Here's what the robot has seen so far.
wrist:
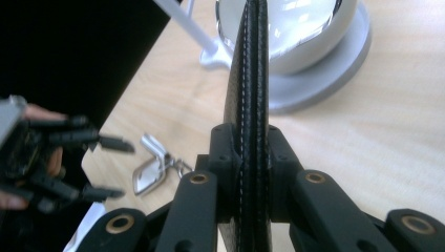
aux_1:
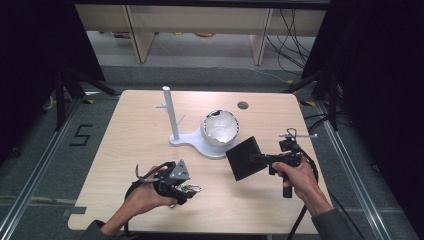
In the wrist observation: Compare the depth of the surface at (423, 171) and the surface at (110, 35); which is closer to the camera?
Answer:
the surface at (423, 171)
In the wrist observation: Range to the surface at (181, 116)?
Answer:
approx. 0.364 meters
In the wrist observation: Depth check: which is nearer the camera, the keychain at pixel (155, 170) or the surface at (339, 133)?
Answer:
the surface at (339, 133)
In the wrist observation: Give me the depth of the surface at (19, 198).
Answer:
approx. 0.211 meters
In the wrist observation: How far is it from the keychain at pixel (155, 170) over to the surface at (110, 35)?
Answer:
approx. 0.463 meters
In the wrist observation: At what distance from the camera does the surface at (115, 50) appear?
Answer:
approx. 0.633 meters
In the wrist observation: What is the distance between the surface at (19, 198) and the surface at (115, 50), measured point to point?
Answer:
approx. 0.516 meters
